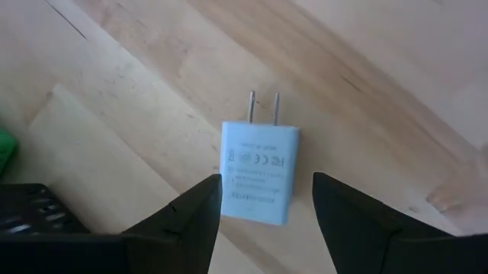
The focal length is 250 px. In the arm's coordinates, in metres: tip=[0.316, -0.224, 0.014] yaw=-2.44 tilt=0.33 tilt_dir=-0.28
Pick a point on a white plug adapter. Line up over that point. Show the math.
White plug adapter: pixel (259, 171)
Where the gripper would land: (270, 180)
Error right in the picture ≈ -0.005 m
Error up in the picture ≈ 0.004 m
Picture right, in the arm's axes = (cos(yaw), sin(yaw)) = (cos(-2.44), sin(-2.44)) = (-0.764, -0.645)
Picture up, in the arm's axes = (-sin(yaw), cos(yaw)) = (0.645, -0.764)
Move = error right · picture right + error up · picture up = -0.005 · (-0.764, -0.645) + 0.004 · (0.645, -0.764) = (0.006, 0.000) m
Goal = tip + move = (0.316, -0.224) + (0.006, 0.000) = (0.322, -0.224) m
Distance to move = √(0.006² + 0.000²) = 0.006 m
Lined up before moving (within 0.02 m)? 0.006 < 0.02, so yes
